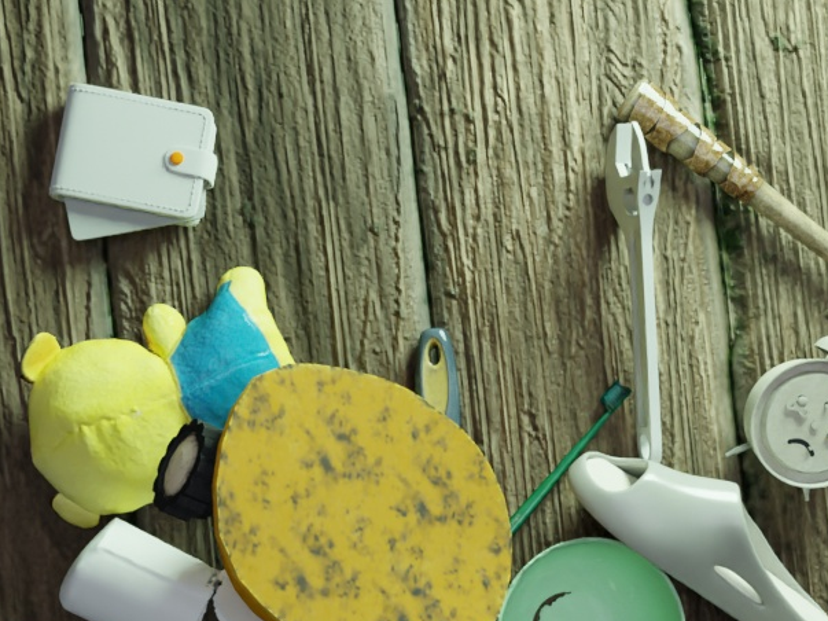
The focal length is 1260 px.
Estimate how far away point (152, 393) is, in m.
0.897
